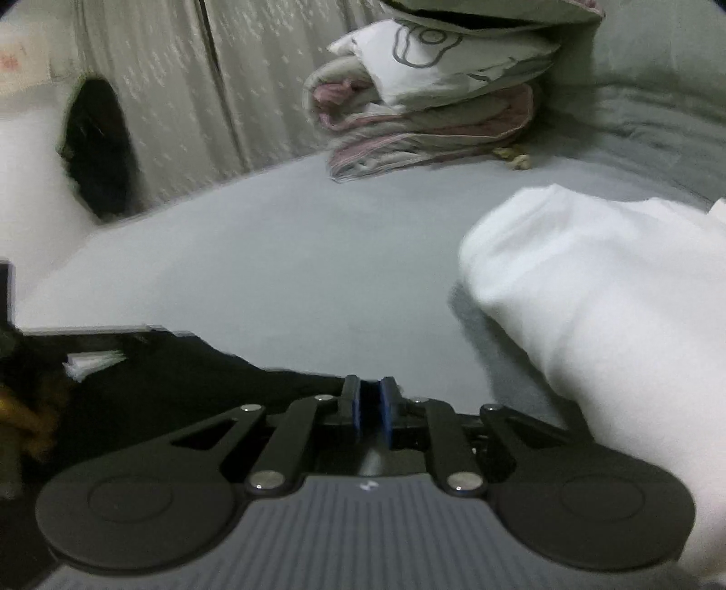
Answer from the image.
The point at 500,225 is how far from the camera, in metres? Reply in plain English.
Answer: In this image, the depth of the point at 500,225 is roughly 0.136 m.
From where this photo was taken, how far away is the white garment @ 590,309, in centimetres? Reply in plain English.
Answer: In camera coordinates, the white garment @ 590,309 has a depth of 7.9 cm.
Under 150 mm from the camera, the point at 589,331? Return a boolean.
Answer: true
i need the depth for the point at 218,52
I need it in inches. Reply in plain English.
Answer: The point at 218,52 lies at roughly 62.4 in from the camera.
